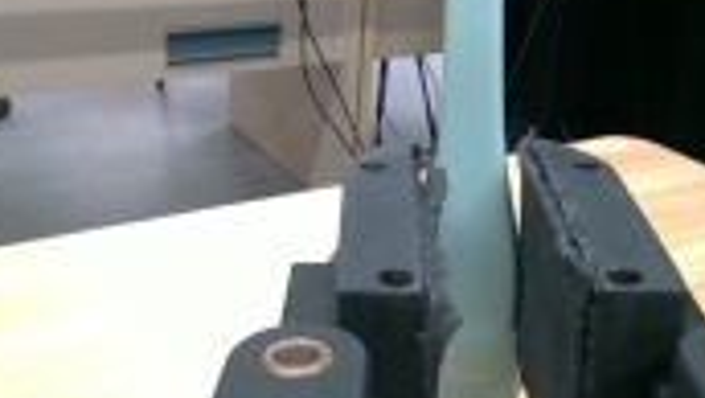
- From the surface at x=18, y=133, how far is the pale toothbrush located at x=477, y=88, in centimetres? Return JSON.
- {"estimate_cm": 218.2}
- Depth estimate for the pale toothbrush located at x=477, y=88, please. Measure in centimetres. Return JSON.
- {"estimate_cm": 9.6}
- Is the surface at x=616, y=338 farther from the camera than the surface at x=18, y=133, or is it the other way around? Return JSON.
- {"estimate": "surface at x=18, y=133"}
- Could you estimate how far the surface at x=112, y=199 is from the camera, in centimetres? Return JSON.
- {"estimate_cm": 182.3}
- How far away from the viewer does the surface at x=461, y=252 sit, in centimetres? Return JSON.
- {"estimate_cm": 9.6}
- Order the surface at x=116, y=133 and the surface at x=670, y=203 by distance to the camera: which is closest? Return JSON.
- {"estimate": "surface at x=670, y=203"}
- In this image, is the surface at x=670, y=100 over 70 centimeters away from the camera? Return JSON.
- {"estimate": true}
- Using depth, how far is the surface at x=461, y=252 from the surface at x=616, y=338, in centimetres? Return JSON.
- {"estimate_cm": 2.3}
